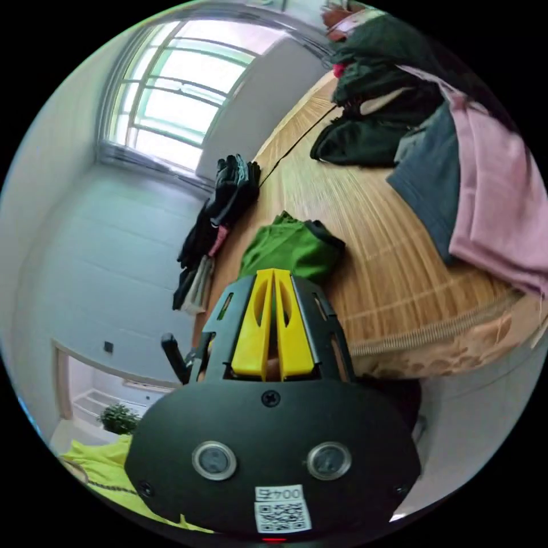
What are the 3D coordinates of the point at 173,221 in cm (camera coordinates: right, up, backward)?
(-150.9, 83.3, -198.0)

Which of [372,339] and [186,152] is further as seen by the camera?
[186,152]

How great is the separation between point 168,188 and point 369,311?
10.164 feet

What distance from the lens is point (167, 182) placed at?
2.077 metres

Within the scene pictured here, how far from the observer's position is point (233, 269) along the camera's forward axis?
70.5 cm

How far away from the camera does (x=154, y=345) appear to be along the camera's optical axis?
4.401ft

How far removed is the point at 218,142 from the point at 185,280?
6.680 feet

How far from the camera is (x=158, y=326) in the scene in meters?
1.442

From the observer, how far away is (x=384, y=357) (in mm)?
144

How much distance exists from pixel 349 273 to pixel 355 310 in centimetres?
5.5

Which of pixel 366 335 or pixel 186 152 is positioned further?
pixel 186 152

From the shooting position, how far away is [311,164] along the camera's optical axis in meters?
0.398

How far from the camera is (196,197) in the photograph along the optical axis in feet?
7.696

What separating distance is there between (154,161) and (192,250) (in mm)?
2255

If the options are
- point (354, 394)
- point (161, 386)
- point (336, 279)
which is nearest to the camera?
point (354, 394)

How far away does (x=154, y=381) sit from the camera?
1.188 metres

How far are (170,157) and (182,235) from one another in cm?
145.4

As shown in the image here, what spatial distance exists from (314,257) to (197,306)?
94.0 centimetres

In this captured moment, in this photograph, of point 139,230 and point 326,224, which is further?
point 139,230

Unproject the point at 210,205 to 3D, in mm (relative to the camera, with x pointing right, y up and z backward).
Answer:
(-361, 400, -793)

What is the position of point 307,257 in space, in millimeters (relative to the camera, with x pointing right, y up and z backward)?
(50, 32, -247)

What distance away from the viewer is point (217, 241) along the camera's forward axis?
101.8 cm

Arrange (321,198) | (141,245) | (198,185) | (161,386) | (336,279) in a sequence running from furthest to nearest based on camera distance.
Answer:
(198,185) → (141,245) → (161,386) → (321,198) → (336,279)
